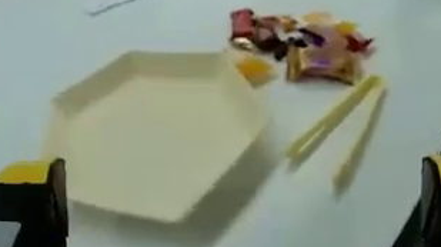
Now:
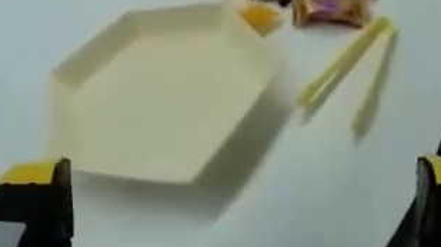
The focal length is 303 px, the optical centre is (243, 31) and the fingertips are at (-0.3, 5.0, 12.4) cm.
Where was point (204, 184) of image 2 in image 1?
[192, 225]
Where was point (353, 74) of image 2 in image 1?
[340, 129]
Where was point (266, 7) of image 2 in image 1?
[261, 60]
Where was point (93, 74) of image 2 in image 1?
[90, 106]
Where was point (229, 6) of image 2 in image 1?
[226, 56]
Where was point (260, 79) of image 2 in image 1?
[250, 130]
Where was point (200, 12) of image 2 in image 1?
[198, 60]
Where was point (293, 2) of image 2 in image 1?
[288, 56]
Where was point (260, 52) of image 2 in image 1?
[252, 104]
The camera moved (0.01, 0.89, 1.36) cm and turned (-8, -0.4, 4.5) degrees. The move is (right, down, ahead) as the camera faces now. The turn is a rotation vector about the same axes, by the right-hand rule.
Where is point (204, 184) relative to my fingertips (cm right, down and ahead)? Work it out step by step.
Match in image 1: (192, 225)
Lens distortion: too large to triangulate
Estimated depth ~ 18.9 cm
Right of the camera ~ -2.6 cm
Down from the camera ~ 10.6 cm
From the fingertips = (right, down, depth) - fingertips = (-2.6, 10.6, 18.9) - (-0.3, 5.0, 12.4) = (-2.3, 5.6, 6.5) cm
Is that point where the fingertips would close? no
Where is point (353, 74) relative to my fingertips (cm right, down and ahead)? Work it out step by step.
Match in image 1: (340, 129)
Lens distortion: too large to triangulate
Estimated depth ~ 25.3 cm
Right of the camera ~ 9.8 cm
Down from the camera ~ 3.7 cm
From the fingertips = (right, down, depth) - fingertips = (9.8, 3.7, 25.3) - (-0.3, 5.0, 12.4) = (10.1, -1.3, 12.9) cm
Is that point where the fingertips would close? no
